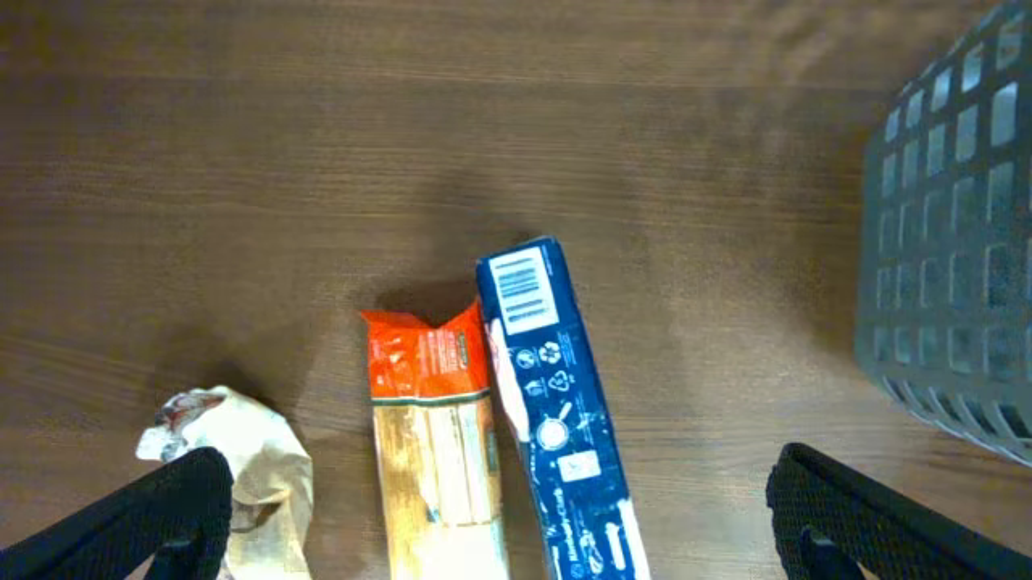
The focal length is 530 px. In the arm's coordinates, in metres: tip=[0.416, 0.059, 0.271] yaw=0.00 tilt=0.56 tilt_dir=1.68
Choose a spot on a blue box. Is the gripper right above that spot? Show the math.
Blue box: pixel (550, 385)
Spot straight below the gripper: (540, 385)
Gap right in the picture ≈ 0.005 m
Gap up in the picture ≈ 0.000 m
Picture right, in the arm's axes = (cos(yaw), sin(yaw)) = (cos(0.00), sin(0.00)) = (1.000, 0.000)
Picture up, in the arm's axes = (-sin(yaw), cos(yaw)) = (0.000, 1.000)
Move = gap right × picture right + gap up × picture up = 0.005 × (1.000, 0.000) + 0.000 × (0.000, 1.000) = (0.005, 0.000) m
Goal = tip + move = (0.416, 0.059) + (0.005, 0.000) = (0.421, 0.059) m
Distance to move = √(0.005² + 0.000²) = 0.005 m
Lined up (within 0.02 m)? 0.005 < 0.02, so yes
